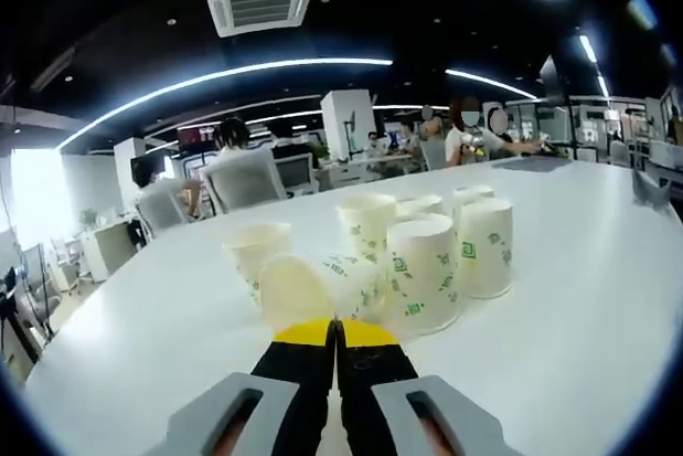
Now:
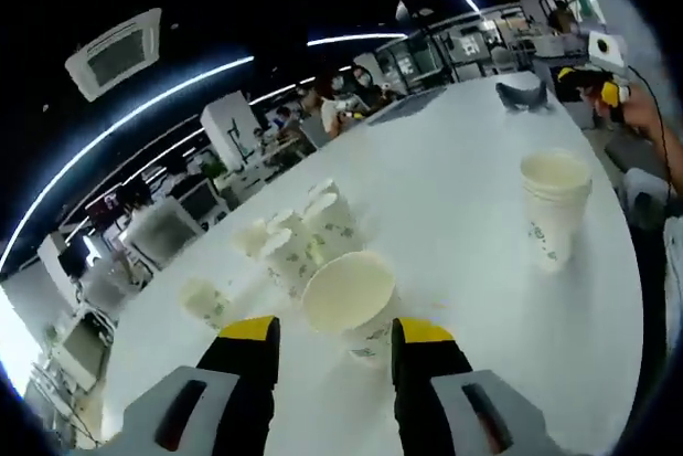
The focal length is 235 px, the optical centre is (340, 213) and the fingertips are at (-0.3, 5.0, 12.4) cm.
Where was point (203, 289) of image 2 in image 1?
[274, 243]
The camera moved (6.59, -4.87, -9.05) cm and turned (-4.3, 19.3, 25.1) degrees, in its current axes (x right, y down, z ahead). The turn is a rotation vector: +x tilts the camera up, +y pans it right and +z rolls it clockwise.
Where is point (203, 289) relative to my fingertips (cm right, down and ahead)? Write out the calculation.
In image 1: (274, 243)
Lens distortion: too large to triangulate
Depth ~ 26.2 cm
Right of the camera ~ -18.3 cm
Down from the camera ~ 10.1 cm
From the fingertips = (right, down, depth) - fingertips = (-18.3, 10.1, 26.2) - (-0.3, 5.0, 12.4) = (-18.0, 5.1, 13.8) cm
Between the fingers? no
